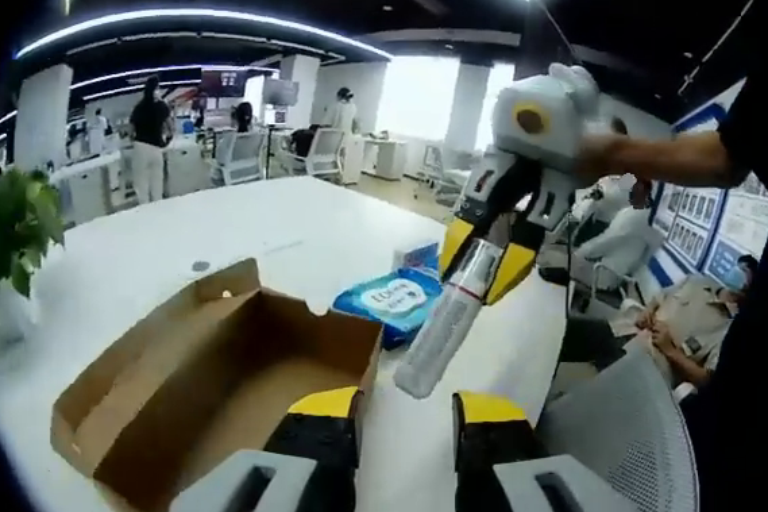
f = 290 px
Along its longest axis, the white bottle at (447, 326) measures 120 millimeters.
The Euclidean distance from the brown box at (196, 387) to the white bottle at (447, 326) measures 238 millimeters.
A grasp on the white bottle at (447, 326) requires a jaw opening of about 28 millimeters.
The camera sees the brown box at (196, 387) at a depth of 193 millimeters.
